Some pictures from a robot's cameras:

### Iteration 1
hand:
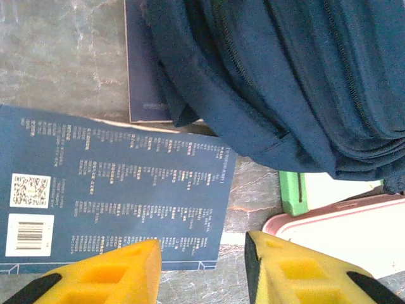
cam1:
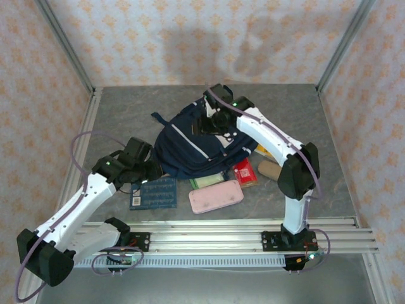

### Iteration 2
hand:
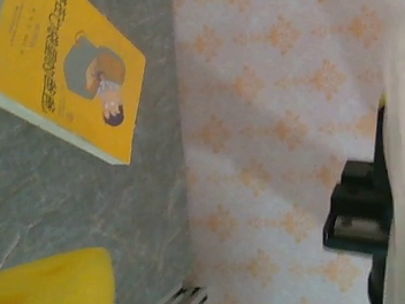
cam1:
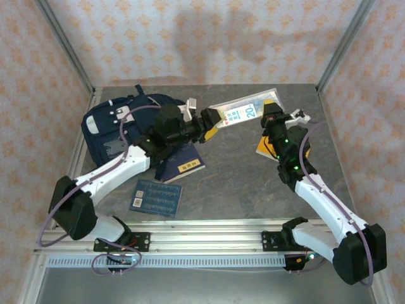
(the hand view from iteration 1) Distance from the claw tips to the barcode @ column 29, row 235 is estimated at 0.164 meters.
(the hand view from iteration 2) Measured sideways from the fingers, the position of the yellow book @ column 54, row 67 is 0.202 meters left.
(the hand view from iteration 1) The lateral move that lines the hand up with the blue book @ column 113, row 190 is 0.072 meters left.
